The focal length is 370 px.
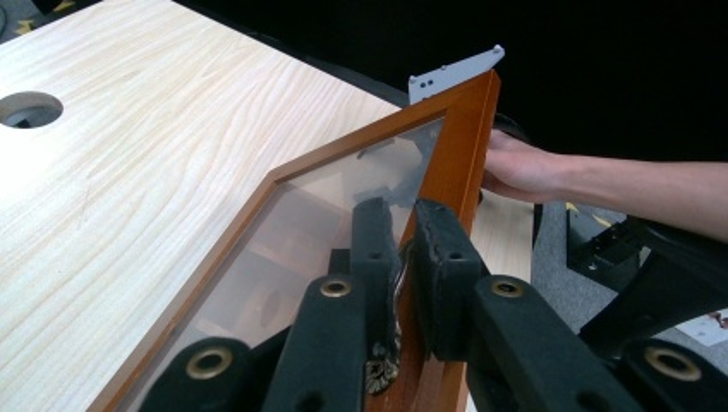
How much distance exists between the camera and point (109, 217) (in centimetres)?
31.1

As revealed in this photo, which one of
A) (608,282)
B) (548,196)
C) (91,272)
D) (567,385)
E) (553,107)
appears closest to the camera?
(567,385)

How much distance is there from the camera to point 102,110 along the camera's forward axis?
1.217ft

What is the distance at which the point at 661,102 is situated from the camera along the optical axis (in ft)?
1.590

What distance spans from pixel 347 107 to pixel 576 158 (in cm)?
27.3

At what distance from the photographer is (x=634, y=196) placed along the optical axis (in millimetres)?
351

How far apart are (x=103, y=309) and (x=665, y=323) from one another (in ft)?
1.965

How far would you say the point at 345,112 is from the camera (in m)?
0.478

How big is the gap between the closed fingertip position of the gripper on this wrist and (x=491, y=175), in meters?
0.303

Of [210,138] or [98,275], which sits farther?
[210,138]

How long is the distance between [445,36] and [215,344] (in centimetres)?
60.4

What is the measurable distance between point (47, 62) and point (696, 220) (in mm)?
661

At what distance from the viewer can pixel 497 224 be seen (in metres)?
0.442

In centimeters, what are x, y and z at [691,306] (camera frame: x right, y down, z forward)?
(37.4, 11.5, 42.3)

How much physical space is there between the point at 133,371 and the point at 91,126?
0.257 meters

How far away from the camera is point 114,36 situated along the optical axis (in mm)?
437

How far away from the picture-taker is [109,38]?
1.417ft

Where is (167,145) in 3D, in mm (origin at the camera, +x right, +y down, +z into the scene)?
(-197, -61, 371)

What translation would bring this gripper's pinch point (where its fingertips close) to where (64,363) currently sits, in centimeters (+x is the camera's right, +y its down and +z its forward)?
(-20.8, 9.7, 13.2)

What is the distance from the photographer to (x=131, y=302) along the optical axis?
0.913 ft

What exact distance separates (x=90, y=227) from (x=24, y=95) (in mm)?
174

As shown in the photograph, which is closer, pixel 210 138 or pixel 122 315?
pixel 122 315

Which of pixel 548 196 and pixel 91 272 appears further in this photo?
pixel 548 196

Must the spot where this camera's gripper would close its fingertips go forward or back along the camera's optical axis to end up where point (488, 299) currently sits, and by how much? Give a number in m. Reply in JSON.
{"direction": "back", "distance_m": 0.044}

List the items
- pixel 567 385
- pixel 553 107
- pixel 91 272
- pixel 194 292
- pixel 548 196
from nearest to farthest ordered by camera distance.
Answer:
pixel 567 385
pixel 194 292
pixel 91 272
pixel 548 196
pixel 553 107

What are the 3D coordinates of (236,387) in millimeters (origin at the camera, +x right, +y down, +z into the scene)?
(-19, 26, 54)

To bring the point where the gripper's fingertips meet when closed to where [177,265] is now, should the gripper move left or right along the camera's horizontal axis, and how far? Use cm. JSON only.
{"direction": "left", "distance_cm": 16.3}
